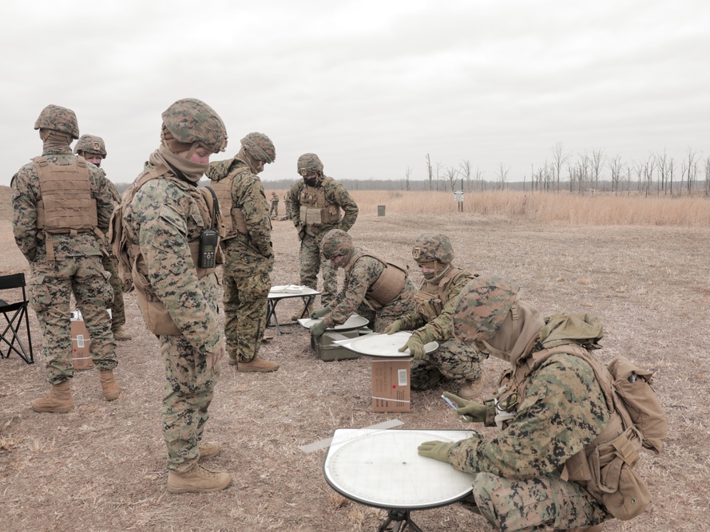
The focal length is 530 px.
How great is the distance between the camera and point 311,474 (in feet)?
11.3

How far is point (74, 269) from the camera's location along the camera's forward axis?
170 inches

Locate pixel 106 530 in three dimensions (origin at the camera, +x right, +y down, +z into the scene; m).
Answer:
(-1.37, 1.46, 2.91)

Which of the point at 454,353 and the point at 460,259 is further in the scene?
the point at 460,259

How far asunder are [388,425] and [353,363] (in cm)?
151

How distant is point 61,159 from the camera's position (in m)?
4.30

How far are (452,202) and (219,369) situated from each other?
72.8 feet

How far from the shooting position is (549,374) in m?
2.11

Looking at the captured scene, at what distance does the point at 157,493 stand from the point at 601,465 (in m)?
2.53

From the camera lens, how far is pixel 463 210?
2351 centimetres

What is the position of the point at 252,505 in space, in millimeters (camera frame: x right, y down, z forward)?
(-606, 1420, 3124)

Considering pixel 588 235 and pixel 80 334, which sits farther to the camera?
pixel 588 235

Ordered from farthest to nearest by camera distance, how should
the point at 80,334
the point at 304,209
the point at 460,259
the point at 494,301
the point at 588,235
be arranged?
the point at 588,235 > the point at 460,259 > the point at 304,209 > the point at 80,334 > the point at 494,301

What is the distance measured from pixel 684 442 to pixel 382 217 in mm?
17510

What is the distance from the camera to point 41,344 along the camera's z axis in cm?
626

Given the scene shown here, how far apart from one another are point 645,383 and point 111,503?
298 cm

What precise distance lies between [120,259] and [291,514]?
1.77m

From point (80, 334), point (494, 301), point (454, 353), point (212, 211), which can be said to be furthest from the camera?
point (80, 334)

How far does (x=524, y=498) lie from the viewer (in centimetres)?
215

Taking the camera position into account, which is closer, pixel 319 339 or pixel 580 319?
pixel 580 319

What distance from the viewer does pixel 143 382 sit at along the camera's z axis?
5042 mm

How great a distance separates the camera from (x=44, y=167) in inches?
166

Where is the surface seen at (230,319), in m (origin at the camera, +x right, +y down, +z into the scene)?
(-1.26, 0.54, 5.33)
